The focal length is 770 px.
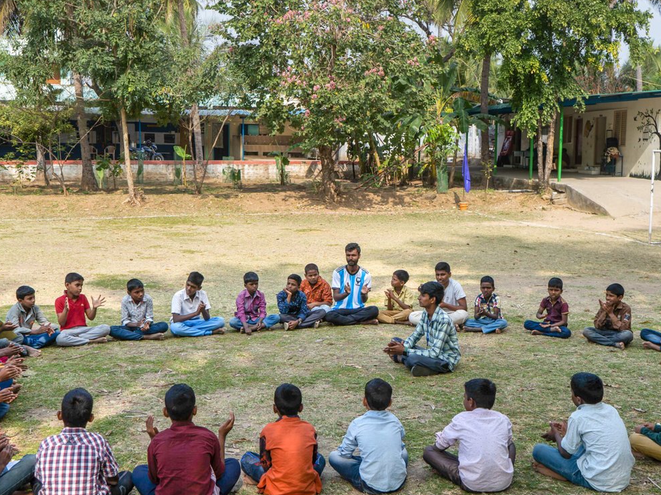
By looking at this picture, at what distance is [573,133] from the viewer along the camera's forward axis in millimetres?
34781

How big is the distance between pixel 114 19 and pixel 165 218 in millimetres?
5865

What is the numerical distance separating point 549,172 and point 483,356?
61.9ft

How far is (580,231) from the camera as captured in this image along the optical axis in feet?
64.5

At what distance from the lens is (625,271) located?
543 inches

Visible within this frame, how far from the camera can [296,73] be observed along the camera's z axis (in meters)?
22.4

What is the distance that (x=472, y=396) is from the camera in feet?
16.7

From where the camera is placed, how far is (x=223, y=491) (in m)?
4.78

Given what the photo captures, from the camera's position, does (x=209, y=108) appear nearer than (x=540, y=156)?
No

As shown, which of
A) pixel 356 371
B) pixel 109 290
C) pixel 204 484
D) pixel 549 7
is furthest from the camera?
pixel 549 7

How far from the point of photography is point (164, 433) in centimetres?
466

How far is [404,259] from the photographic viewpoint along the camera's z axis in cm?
1517

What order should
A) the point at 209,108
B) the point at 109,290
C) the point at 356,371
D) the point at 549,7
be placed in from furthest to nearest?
1. the point at 209,108
2. the point at 549,7
3. the point at 109,290
4. the point at 356,371

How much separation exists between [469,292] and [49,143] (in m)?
20.2

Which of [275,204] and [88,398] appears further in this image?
[275,204]

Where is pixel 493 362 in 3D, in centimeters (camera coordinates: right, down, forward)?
(172, 122, 809)

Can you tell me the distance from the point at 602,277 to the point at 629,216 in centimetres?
963

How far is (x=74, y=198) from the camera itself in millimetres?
25398

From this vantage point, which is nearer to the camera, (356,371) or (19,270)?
(356,371)

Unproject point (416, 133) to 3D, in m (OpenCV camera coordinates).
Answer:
(2.92, -3.90, 26.29)

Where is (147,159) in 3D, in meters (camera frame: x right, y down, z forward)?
(-8.09, -3.88, 34.42)

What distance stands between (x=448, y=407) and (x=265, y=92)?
61.0 ft

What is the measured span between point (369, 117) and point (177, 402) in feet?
63.0
